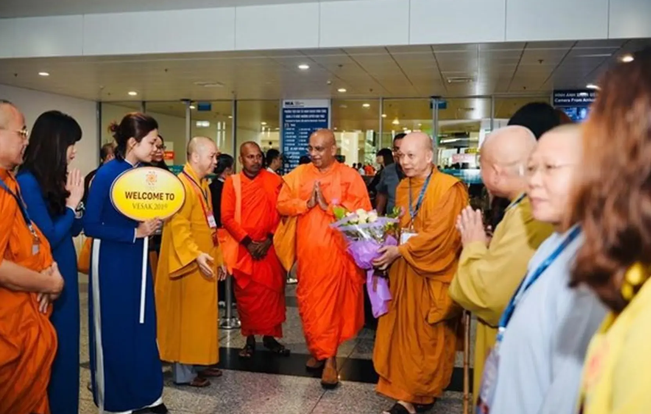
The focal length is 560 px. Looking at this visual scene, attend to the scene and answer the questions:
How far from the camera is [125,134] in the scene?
3.13 m

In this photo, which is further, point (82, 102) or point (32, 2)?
point (82, 102)

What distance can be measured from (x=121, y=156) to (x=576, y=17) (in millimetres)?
5266

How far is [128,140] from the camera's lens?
3123 mm

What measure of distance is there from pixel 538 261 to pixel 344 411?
245cm

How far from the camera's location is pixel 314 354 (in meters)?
3.99

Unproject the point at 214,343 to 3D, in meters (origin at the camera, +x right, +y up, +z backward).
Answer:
(-0.75, -0.92, -3.78)

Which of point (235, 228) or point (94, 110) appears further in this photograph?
point (94, 110)

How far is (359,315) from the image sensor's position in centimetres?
410

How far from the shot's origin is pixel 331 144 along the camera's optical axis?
4.12 meters

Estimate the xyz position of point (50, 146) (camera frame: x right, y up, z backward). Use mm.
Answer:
(-1250, 276, -2533)

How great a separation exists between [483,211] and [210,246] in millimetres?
2017

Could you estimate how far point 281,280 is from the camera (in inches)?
188

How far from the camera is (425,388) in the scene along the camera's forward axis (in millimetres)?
3253

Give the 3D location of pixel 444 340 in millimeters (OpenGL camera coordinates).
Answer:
(694, -782, -3260)

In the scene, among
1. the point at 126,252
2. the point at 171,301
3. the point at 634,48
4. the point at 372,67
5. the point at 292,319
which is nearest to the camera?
the point at 126,252

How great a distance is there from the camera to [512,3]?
245 inches

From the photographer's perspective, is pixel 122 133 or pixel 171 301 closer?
pixel 122 133

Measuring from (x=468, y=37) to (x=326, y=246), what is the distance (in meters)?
3.70

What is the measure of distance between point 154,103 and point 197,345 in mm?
10041

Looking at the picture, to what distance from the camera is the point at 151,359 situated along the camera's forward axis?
316 centimetres

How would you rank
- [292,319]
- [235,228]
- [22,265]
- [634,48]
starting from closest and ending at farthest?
[22,265]
[235,228]
[292,319]
[634,48]

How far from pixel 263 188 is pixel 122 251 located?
1.87 metres
